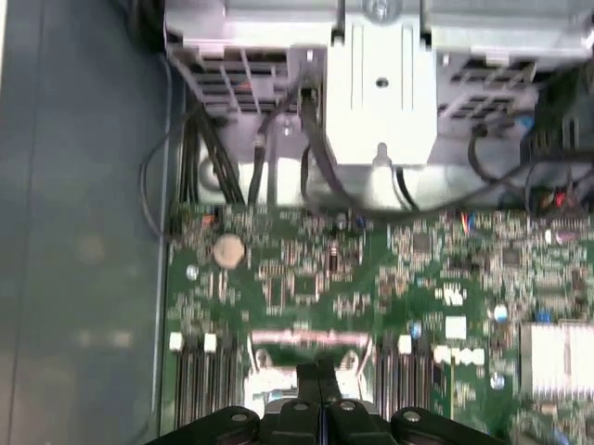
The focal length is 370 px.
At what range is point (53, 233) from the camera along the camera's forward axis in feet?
0.425

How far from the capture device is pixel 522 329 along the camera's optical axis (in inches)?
9.03

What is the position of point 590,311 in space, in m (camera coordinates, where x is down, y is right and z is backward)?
(0.054, 0.188, -0.232)

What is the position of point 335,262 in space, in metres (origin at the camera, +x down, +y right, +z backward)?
(0.022, 0.024, -0.223)

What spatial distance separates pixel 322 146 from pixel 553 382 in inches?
8.00

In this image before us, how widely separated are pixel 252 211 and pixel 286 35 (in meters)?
0.109

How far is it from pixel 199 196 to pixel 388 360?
16.5cm

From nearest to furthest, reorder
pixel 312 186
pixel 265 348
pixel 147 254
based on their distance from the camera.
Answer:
1. pixel 147 254
2. pixel 265 348
3. pixel 312 186

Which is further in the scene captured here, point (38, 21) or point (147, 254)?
point (147, 254)

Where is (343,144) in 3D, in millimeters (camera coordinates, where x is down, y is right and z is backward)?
(-35, 21, -157)

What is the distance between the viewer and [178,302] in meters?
0.234

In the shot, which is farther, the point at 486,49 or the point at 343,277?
the point at 343,277

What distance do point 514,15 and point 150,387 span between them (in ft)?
0.892

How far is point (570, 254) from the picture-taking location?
0.770 ft

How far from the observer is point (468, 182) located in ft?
0.824

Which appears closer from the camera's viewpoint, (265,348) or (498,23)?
(498,23)

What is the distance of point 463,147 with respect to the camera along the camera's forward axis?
25.3 centimetres

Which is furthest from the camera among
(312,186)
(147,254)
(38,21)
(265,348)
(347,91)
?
(312,186)

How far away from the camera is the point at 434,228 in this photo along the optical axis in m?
0.237

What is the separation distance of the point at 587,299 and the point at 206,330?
0.242 meters

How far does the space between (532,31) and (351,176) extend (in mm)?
124

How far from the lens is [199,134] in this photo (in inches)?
10.14

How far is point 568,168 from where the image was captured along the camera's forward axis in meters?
0.225
